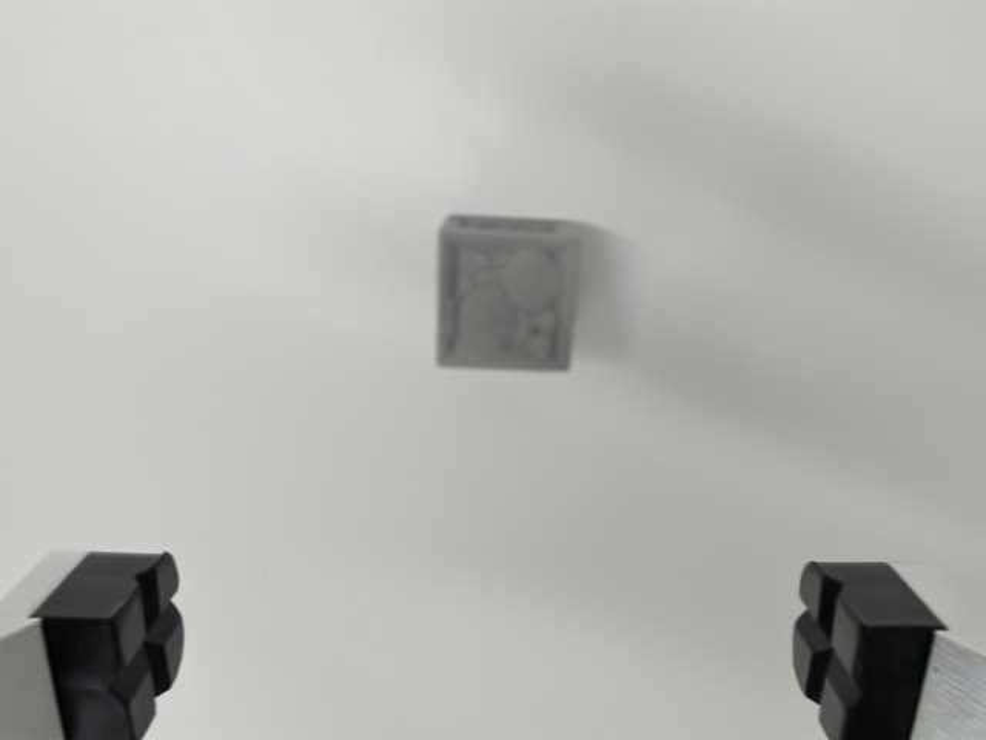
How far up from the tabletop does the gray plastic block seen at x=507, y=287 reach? It's 5.0 centimeters tall.
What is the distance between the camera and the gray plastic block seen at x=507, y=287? Depth: 30.1 centimeters.
